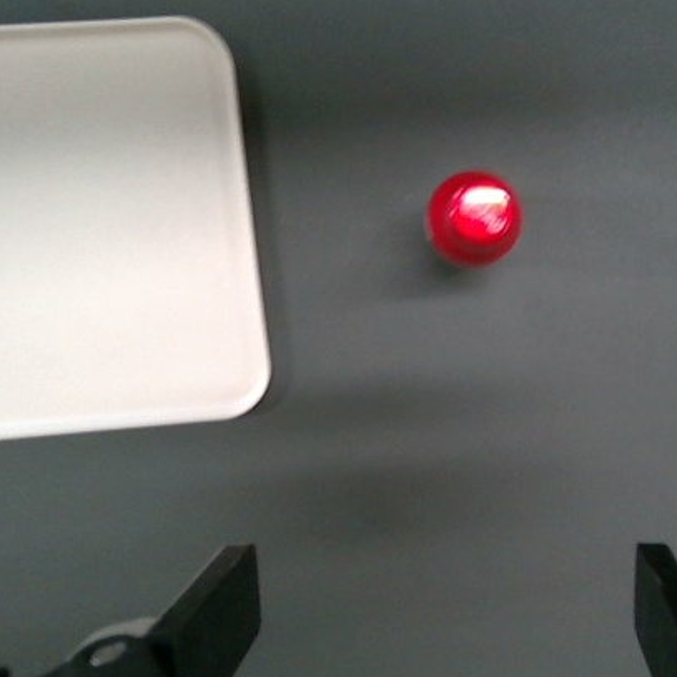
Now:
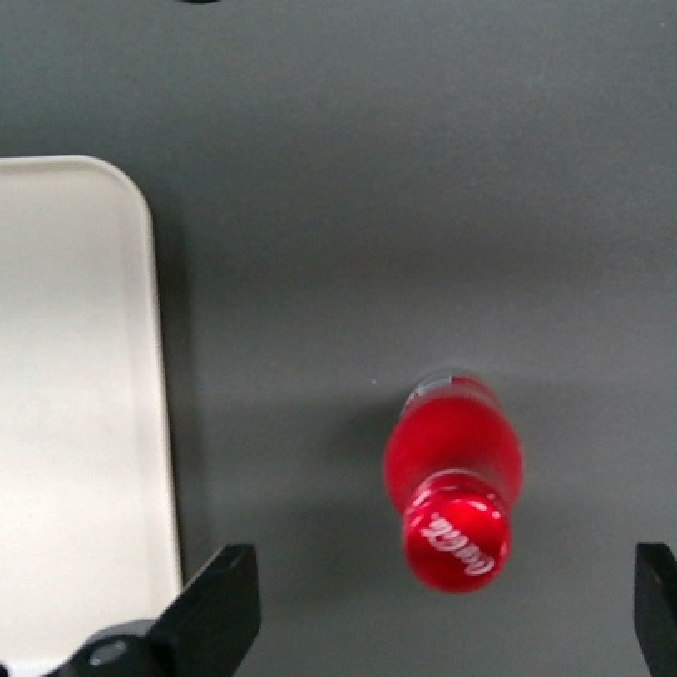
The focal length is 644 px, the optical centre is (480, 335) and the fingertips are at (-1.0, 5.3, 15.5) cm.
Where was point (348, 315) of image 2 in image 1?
[388, 150]
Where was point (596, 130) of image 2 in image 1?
out of view
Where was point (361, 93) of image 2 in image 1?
out of view
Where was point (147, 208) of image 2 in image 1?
[232, 59]
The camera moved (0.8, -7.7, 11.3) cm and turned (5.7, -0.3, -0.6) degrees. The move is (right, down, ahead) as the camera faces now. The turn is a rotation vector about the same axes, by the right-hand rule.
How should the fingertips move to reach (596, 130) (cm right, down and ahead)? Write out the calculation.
In image 1: out of view, so can't triangulate
Depth: about 34.2 cm
Right of the camera = (x - centre x) * depth / focal length = (596 - 480) * 34.2 / 644 = 6.2 cm
Down from the camera = (y - centre y) * depth / focal length = (130 - 335) * 34.2 / 644 = -10.9 cm
From the fingertips = (right, down, depth) - fingertips = (6.2, -10.9, 34.2) - (-1.0, 5.3, 15.5) = (7.2, -16.2, 18.7) cm
Between the fingers? no
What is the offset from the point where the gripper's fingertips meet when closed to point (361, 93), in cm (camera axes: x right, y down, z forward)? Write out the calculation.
In image 1: out of view, so can't triangulate
Depth: about 33.3 cm
Right of the camera = (x - centre x) * depth / focal length = (361 - 480) * 33.3 / 644 = -6.2 cm
Down from the camera = (y - centre y) * depth / focal length = (93 - 335) * 33.3 / 644 = -12.5 cm
From the fingertips = (right, down, depth) - fingertips = (-6.2, -12.5, 33.3) - (-1.0, 5.3, 15.5) = (-5.2, -17.8, 17.8) cm
Between the fingers? no
